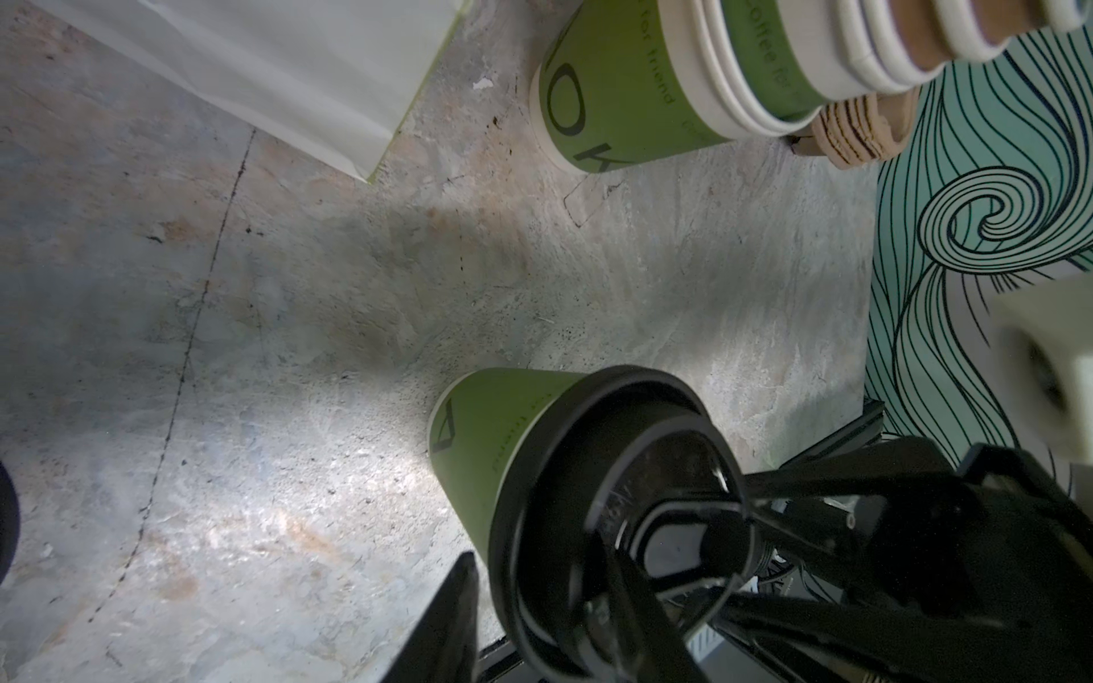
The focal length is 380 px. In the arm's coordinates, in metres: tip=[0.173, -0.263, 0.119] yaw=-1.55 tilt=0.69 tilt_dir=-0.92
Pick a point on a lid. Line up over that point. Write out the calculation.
Lid: at (591, 473)
Where the gripper would land: (539, 565)
Offset right in the image ≈ 0.012 m
Offset up in the image ≈ 0.022 m
Image right, in the arm's axes = (cos(yaw), sin(yaw)) = (cos(-1.55), sin(-1.55)) = (0.021, -1.000)
Image up, in the arm's axes = (-sin(yaw), cos(yaw)) = (1.000, 0.021)
Move = offset right × image right + offset up × image up = 0.012 × (0.021, -1.000) + 0.022 × (1.000, 0.021) = (0.022, -0.012) m
Target = tip + move = (0.173, -0.263) + (0.022, -0.012) = (0.195, -0.275) m
Length of the move = √(0.022² + (-0.012)²) = 0.025 m
Already lined up (within 0.02 m)? 0.025 ≥ 0.02, so no
